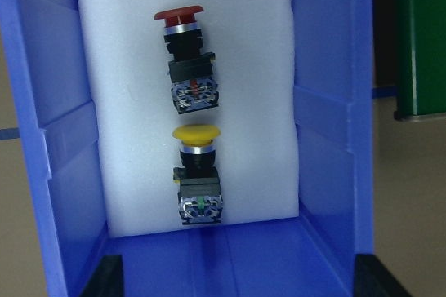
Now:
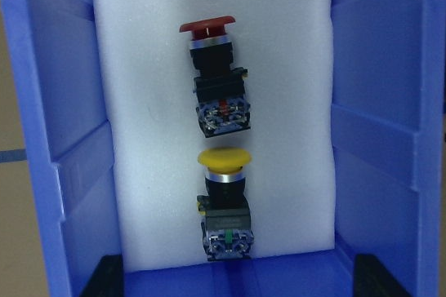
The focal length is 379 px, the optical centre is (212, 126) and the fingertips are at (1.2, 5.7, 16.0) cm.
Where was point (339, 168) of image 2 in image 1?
[301, 143]
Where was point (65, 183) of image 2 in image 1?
[52, 147]
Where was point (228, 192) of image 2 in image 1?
[200, 163]
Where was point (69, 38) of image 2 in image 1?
[54, 24]
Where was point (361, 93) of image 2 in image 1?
[314, 74]
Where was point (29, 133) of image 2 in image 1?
[19, 103]
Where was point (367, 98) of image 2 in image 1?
[319, 77]
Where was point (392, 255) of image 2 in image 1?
[341, 217]
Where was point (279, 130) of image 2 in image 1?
[247, 108]
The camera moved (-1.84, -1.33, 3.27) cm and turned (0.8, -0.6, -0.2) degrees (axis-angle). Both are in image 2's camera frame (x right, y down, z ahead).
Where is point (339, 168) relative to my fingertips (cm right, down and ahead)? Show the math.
In image 1: (301, 143)
Lens distortion: small
Without the rotation = (301, 143) rotated by (-0.8, 0.6, 0.2) degrees = (305, 149)
Shift in x = 305 - 339 = -34 px
Pixels from centre = 305 - 212 = 93 px
Depth = (focal length * move right - pixels from centre * move ahead) / shift = (379 * (-1.84) - 93 * 3.27) / (-34) = (-697.36 - 304.11) / (-34) = -1001.47 / (-34) = 29.5 cm
Right of the camera = (x - centre x) * depth / focal length = (339 - 212) * 29.5 / 379 = 9.9 cm
Down from the camera = (y - centre y) * depth / focal length = (168 - 126) * 29.5 / 379 = 3.3 cm
From the fingertips = (right, down, depth) - fingertips = (9.9, 3.3, 29.5) - (1.2, 5.7, 16.0) = (8.7, -2.4, 13.5) cm
If I closed now, would that point be between the fingertips? no
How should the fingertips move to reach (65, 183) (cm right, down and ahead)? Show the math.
In image 1: (52, 147)
Lens distortion: small
Without the rotation = (52, 147) rotated by (-0.8, 0.6, 0.2) degrees = (56, 152)
Shift in y = 152 - 183 = -31 px
Pixels from centre = 152 - 126 = 26 px
Depth = (focal length * move down - pixels from centre * move ahead) / shift = (379 * (-1.33) - 26 * 3.27) / (-31) = (-504.07 - 85.02) / (-31) = -589.09 / (-31) = 19.0 cm
Right of the camera = (x - centre x) * depth / focal length = (65 - 212) * 19.0 / 379 = -7.4 cm
Down from the camera = (y - centre y) * depth / focal length = (183 - 126) * 19.0 / 379 = 2.9 cm
From the fingertips = (right, down, depth) - fingertips = (-7.4, 2.9, 19.0) - (1.2, 5.7, 16.0) = (-8.6, -2.8, 3.0) cm
If I closed now, would that point be between the fingertips? no
